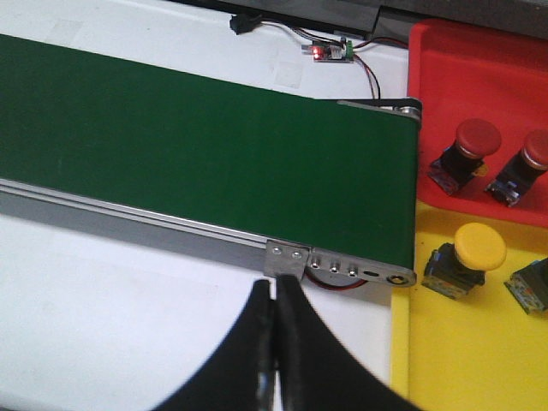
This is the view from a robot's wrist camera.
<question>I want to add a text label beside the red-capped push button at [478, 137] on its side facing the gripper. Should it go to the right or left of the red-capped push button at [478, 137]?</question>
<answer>left</answer>
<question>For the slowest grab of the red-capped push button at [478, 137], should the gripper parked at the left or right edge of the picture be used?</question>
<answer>left</answer>
